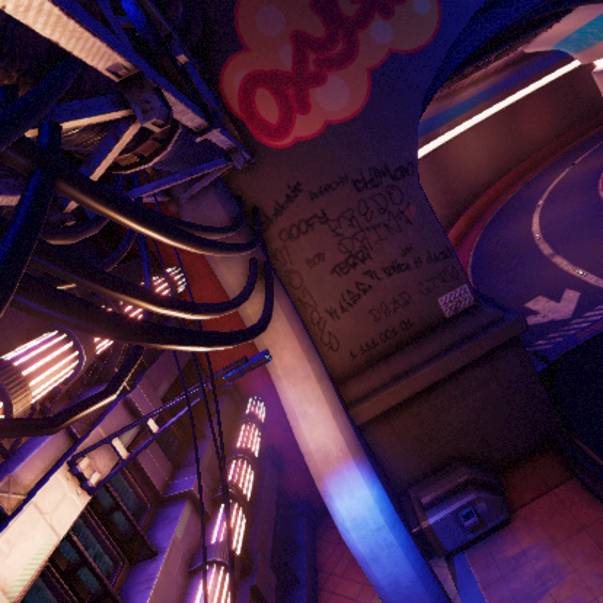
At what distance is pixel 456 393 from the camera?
12658mm

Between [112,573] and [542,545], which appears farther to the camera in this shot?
[542,545]

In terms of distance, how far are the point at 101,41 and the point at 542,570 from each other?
12.2 m

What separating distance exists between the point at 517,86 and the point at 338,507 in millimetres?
52978

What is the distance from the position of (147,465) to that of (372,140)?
351 inches

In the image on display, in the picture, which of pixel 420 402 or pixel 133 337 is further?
pixel 420 402

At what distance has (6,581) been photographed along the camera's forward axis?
5.79 meters

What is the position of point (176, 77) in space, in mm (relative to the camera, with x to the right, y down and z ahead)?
(-1509, -2781, 5708)

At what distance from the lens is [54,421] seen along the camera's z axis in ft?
12.4

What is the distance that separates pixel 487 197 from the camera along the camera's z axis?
4396 centimetres

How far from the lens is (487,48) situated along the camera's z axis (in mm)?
16101

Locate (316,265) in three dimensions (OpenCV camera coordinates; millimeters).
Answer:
(469, -1000, 12345)

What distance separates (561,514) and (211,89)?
12.8 metres

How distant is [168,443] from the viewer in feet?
38.4

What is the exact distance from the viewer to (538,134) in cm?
4949

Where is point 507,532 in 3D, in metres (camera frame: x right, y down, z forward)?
(5.06, 5.54, 11.44)

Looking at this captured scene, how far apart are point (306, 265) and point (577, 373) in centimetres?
1021

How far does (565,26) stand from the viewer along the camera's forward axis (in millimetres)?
19343

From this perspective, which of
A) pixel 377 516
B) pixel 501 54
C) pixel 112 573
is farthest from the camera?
pixel 501 54

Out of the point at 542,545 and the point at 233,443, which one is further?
the point at 233,443

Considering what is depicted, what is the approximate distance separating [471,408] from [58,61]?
1225 centimetres

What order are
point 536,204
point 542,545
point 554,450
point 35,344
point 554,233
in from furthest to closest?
point 536,204 > point 554,233 > point 554,450 > point 542,545 > point 35,344

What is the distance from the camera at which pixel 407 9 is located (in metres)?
10.9
